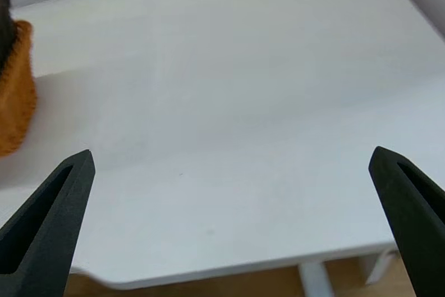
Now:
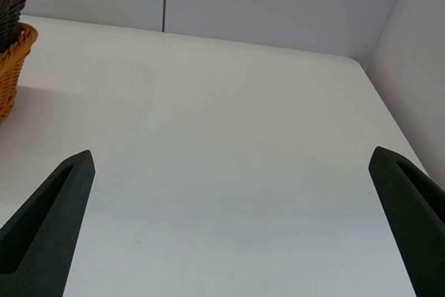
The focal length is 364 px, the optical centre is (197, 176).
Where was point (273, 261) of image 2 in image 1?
[293, 163]
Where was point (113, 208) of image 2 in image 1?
[146, 158]
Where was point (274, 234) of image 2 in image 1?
[289, 139]
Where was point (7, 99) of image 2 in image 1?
[29, 93]
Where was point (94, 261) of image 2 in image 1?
[144, 205]
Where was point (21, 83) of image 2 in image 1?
[37, 75]
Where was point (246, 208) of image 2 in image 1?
[260, 124]
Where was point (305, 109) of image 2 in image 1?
[300, 8]
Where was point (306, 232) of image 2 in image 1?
[319, 128]
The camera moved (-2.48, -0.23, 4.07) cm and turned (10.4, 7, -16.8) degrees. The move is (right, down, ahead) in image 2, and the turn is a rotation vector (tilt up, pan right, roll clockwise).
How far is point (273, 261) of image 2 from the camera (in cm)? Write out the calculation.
In image 1: (293, 163)
Lens distortion: small
Corrected for the turn = (293, 163) rotated by (-10.4, -7, 16.8) degrees = (238, 250)
Shift in x = 238 - 273 = -35 px
Pixels from centre = 238 - 197 = 41 px
Depth = (focal length * move right - pixels from centre * move ahead) / shift = (364 * (-2.48) - 41 * 4.07) / (-35) = (-902.72 - 166.87) / (-35) = -1069.59 / (-35) = 30.6 cm
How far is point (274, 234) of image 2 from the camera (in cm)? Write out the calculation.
In image 1: (289, 139)
Lens distortion: small
Corrected for the turn = (289, 139) rotated by (-10.4, -7, 16.8) degrees = (241, 226)
Shift in x = 241 - 274 = -33 px
Pixels from centre = 241 - 197 = 44 px
Depth = (focal length * move right - pixels from centre * move ahead) / shift = (364 * (-2.48) - 44 * 4.07) / (-33) = (-902.72 - 179.08) / (-33) = -1081.8 / (-33) = 32.8 cm
